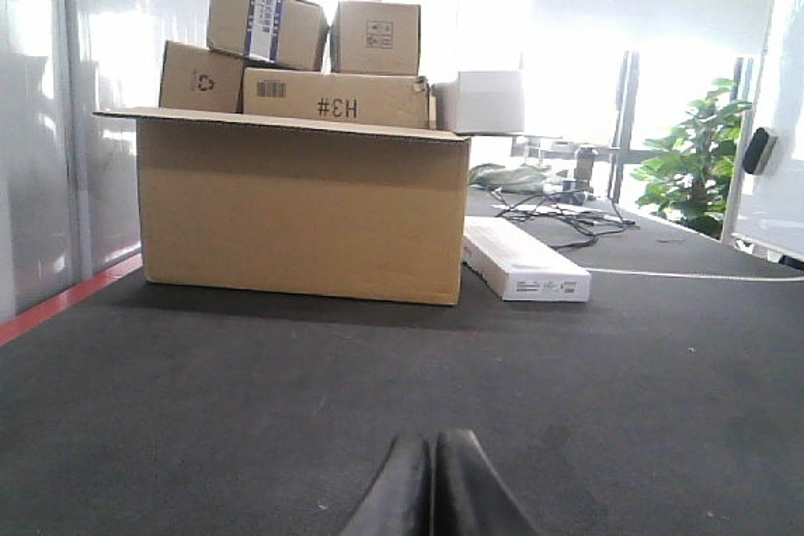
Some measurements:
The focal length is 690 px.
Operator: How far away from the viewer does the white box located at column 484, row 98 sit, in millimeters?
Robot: 861
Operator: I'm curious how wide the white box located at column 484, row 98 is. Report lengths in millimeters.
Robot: 75
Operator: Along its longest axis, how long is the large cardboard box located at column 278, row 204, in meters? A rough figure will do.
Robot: 0.44
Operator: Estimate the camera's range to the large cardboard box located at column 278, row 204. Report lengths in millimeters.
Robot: 946
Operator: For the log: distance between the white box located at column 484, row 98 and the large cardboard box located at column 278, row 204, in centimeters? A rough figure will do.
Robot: 31
